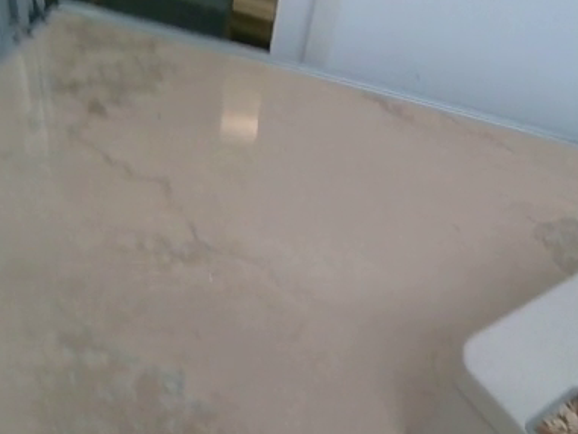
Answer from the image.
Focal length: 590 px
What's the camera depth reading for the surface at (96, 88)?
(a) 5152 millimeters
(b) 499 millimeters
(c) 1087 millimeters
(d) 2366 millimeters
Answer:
b
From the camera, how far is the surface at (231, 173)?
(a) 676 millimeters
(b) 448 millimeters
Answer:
b
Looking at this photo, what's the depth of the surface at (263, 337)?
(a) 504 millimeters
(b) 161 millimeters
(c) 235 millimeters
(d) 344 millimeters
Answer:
d
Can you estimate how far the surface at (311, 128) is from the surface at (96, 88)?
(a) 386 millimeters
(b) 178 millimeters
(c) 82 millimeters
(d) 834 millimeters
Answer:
b
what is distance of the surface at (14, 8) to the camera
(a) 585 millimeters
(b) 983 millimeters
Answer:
a
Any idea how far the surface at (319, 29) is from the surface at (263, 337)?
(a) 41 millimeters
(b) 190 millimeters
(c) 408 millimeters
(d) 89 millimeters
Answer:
c
